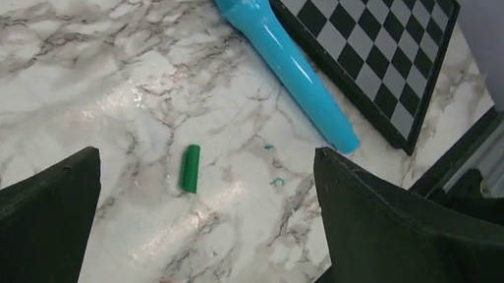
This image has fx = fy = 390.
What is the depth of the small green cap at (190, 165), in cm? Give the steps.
Actual size ≈ 4.0 cm
Edge pixels: (188, 190), (192, 144)
Size in pixels = √((192 - 188)² + (190 - 144)²) = 46 px
Depth = focal length × actual size / size in pixels = 390 × 4.0 / 46 = 33.9 cm
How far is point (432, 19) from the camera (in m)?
0.579
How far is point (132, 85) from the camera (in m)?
0.335
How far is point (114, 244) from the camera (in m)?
0.300
